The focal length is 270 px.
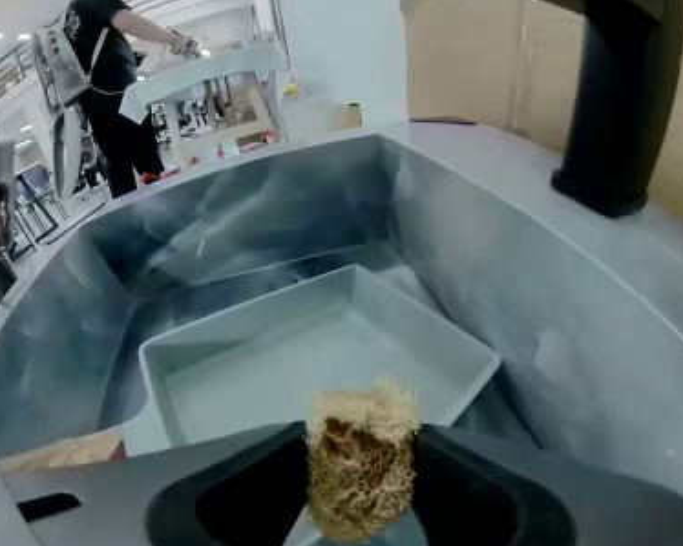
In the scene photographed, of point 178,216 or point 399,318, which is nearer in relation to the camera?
point 399,318

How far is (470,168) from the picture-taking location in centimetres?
16.8

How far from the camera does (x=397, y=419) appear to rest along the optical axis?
85 millimetres

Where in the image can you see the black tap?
(590, 0)

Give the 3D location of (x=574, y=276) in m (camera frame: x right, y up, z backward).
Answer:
(0.102, 0.000, -0.097)

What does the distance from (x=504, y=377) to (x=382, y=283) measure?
0.422ft

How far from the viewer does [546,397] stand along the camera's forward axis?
0.13 metres

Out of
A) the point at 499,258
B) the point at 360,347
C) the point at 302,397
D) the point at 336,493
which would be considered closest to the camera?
the point at 336,493

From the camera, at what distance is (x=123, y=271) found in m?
0.29

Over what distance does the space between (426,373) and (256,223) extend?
23.3 cm

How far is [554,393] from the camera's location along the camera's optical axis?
120 millimetres

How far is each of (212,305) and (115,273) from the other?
13.2 cm

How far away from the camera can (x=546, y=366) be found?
123 mm

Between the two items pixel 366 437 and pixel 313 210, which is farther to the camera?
pixel 313 210

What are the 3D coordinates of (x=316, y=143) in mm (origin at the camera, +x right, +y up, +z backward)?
(-26, 133, -271)

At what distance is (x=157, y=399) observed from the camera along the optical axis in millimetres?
140

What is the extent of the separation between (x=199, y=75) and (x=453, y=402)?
50.00 inches

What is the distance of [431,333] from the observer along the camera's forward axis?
205 mm
